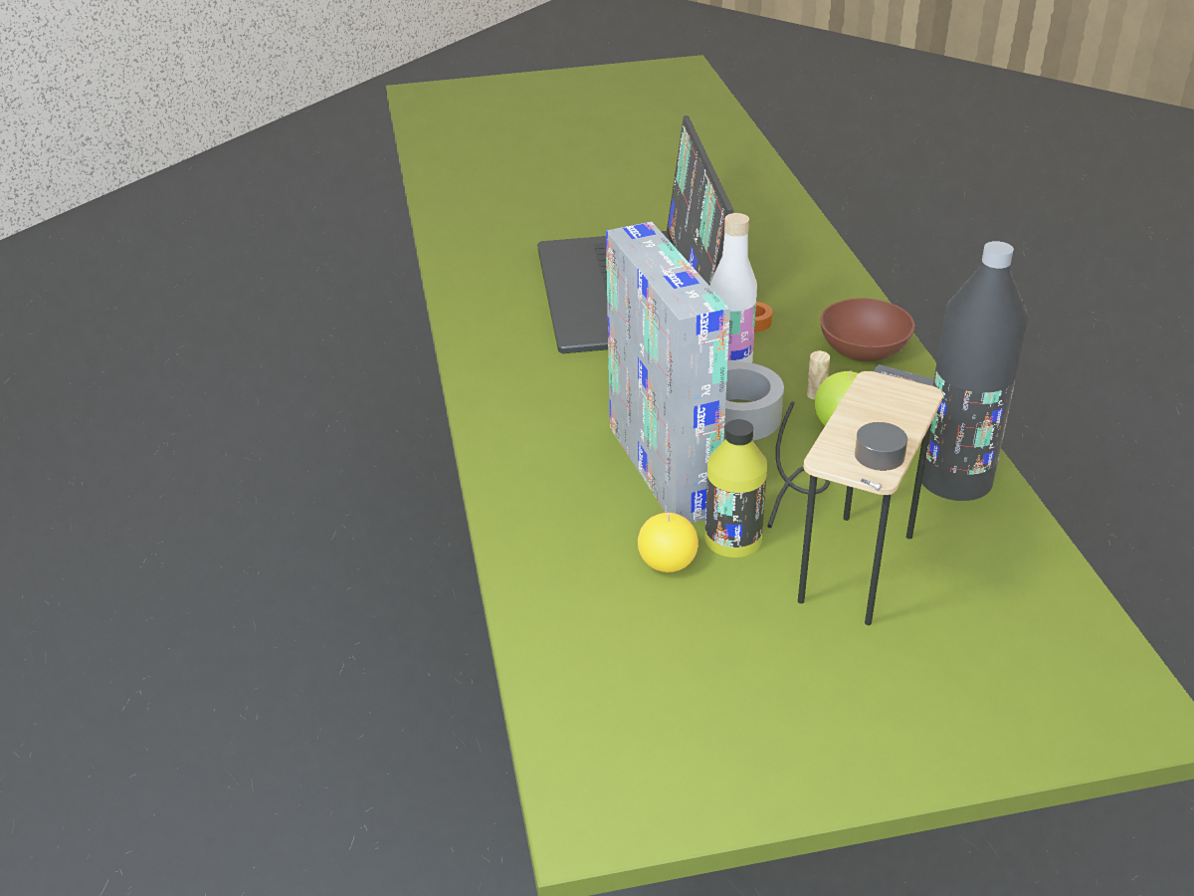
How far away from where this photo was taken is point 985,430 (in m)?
1.445

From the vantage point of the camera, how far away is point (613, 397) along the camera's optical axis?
5.221 ft

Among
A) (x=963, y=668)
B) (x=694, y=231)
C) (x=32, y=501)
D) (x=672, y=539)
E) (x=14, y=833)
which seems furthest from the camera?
(x=32, y=501)

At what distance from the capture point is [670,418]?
1406 mm

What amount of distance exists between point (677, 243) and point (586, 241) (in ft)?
0.490

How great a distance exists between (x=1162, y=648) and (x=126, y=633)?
1.942m

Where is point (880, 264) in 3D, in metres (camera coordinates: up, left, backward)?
(0.505, -0.778, -3.509)

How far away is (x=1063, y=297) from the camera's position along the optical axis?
10.989 feet

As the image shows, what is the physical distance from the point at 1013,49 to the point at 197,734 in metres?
3.741

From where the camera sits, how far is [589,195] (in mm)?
2169

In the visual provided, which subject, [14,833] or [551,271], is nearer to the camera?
[551,271]

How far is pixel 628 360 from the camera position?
1.500 meters

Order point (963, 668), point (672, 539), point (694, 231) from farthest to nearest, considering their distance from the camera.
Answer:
point (694, 231), point (672, 539), point (963, 668)

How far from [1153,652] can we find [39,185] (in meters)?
3.466

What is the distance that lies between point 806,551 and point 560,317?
2.113ft

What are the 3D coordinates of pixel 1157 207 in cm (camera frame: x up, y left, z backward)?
(70.4, -164.3, -374.0)

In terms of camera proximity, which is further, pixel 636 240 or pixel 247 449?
pixel 247 449

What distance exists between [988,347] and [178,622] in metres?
1.697

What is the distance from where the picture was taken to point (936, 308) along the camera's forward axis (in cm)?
332.0

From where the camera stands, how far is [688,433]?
1.402 meters

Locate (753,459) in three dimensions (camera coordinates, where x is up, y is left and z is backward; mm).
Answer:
(-12, -169, -1373)

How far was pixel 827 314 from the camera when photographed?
1773mm

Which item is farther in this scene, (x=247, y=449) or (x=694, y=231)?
(x=247, y=449)
